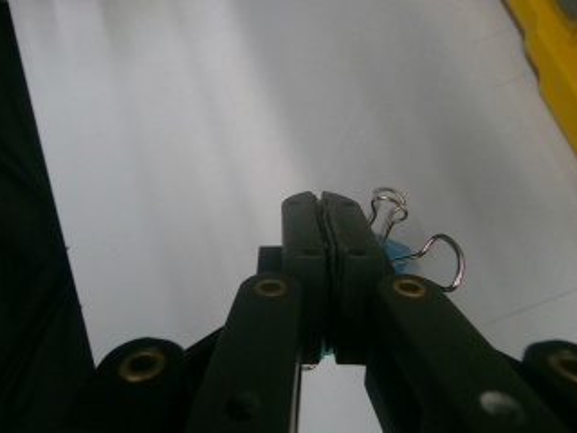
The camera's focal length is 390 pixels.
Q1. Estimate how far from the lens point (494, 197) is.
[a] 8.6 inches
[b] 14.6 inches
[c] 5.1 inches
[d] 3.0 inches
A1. [a] 8.6 inches

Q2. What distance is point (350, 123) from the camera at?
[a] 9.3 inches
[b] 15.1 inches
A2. [a] 9.3 inches

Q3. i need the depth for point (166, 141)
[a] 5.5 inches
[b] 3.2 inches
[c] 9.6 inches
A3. [c] 9.6 inches

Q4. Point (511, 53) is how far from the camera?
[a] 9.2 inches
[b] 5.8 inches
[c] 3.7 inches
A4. [a] 9.2 inches

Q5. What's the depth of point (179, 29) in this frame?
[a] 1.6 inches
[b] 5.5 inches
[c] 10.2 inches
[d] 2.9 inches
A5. [c] 10.2 inches

